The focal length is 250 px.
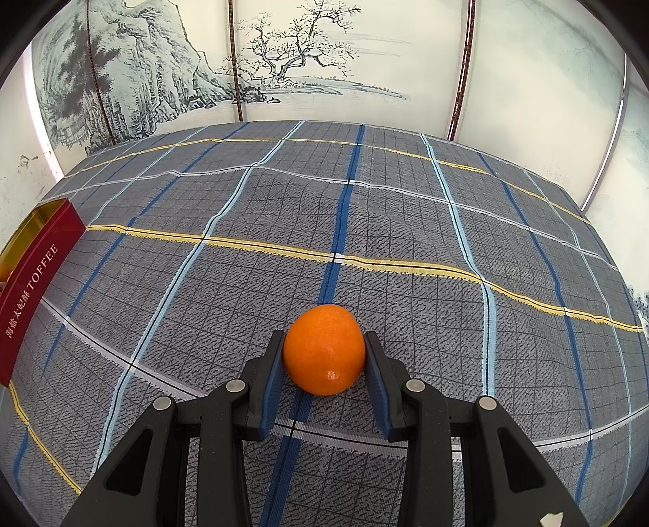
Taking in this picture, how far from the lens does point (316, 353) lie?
0.093 metres

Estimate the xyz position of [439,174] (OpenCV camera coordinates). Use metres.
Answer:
(0.138, -0.119, 0.255)

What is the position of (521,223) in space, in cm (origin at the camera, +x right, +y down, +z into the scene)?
(21.8, -5.6, 20.5)

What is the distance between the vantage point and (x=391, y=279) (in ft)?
0.503

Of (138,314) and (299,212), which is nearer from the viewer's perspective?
(138,314)

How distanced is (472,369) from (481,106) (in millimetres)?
525

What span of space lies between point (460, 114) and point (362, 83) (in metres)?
0.215

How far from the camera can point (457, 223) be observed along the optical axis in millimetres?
196

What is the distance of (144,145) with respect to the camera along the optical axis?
1.250 feet

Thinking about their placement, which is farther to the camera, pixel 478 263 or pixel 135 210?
pixel 135 210

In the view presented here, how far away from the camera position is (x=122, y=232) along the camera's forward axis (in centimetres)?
19.1

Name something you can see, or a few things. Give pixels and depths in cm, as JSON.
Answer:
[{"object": "grey checked cloth", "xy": [405, 211], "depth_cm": 20.2}, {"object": "small orange", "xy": [324, 349], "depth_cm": 9.3}]

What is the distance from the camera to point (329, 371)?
0.091m

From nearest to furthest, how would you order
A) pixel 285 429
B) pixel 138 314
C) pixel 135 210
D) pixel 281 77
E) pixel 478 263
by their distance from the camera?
pixel 285 429
pixel 138 314
pixel 478 263
pixel 135 210
pixel 281 77

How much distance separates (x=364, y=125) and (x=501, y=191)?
0.246 m

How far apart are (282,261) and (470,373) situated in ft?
0.444

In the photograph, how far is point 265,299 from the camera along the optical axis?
145mm

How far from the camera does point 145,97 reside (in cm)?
42.1
